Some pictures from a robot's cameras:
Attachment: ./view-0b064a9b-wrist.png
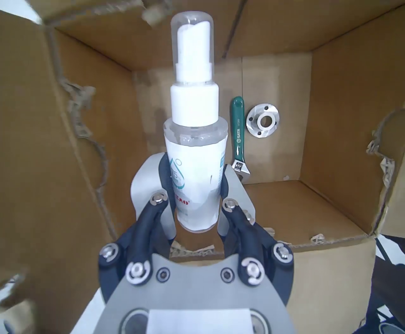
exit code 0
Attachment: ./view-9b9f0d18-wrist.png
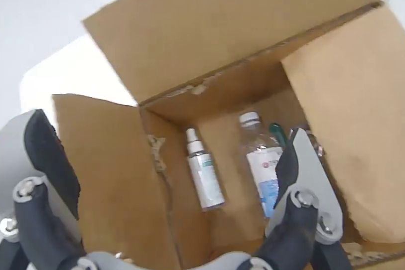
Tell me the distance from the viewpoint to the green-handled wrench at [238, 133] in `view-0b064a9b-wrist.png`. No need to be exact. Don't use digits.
twenty-seven centimetres
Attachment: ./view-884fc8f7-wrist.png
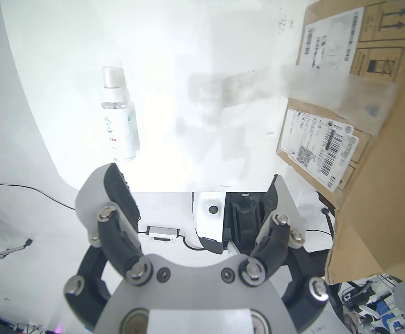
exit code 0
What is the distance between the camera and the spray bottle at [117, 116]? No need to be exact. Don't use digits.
twenty-two centimetres
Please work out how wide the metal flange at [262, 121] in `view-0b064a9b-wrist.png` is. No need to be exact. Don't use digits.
six centimetres
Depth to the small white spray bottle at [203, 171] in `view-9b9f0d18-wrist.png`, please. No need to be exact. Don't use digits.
forty centimetres
